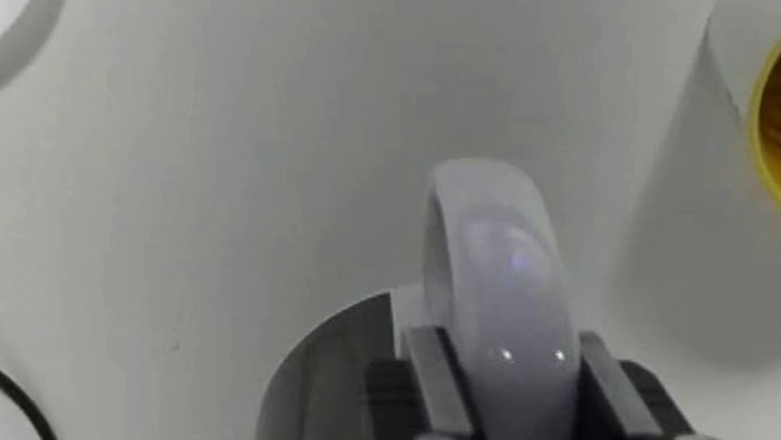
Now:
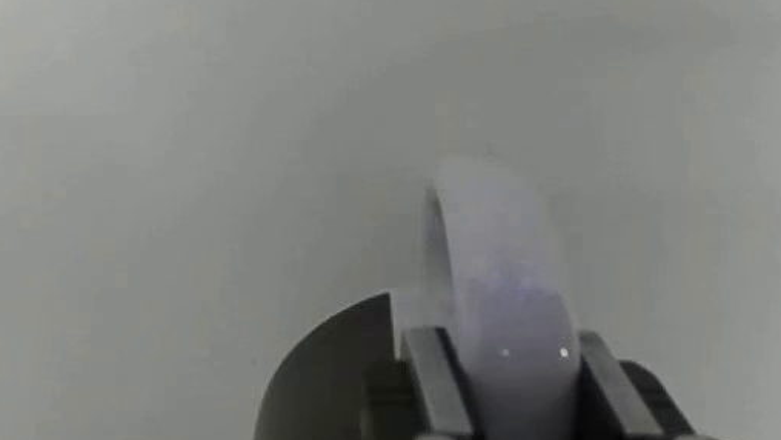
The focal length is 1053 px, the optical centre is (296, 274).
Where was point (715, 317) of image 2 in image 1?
[598, 16]
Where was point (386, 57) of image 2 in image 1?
out of view
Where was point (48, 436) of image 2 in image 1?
[182, 114]
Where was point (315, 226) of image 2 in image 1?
out of view
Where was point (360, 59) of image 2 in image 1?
out of view
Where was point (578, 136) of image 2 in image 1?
out of view
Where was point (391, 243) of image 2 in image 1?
out of view
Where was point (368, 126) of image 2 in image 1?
out of view
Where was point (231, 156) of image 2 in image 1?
out of view
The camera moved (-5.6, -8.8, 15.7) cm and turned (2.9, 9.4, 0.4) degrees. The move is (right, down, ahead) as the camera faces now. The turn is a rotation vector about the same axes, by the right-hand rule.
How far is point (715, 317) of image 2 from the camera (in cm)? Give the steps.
Same point in image 1: (598, 16)
Lens distortion: small
With the camera's turn undone = (598, 16) rotated by (-2.9, -9.4, -0.4) degrees = (414, 78)
Parallax in x = 414 − 715 = -301 px
Pixels from centre = 414 − 296 = 118 px
Depth = (focal length × move right − pixels from centre × move ahead) ÷ parallax = (1053 × (-5.6) − 118 × 15.7) ÷ (-301) = (-5896.8 − 1852.6) ÷ (-301) = -7749.4 ÷ (-301) = 25.7 cm
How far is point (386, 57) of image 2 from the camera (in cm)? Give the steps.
Same point in image 1: out of view, so can't triangulate
Estimated depth ≈ 23.5 cm
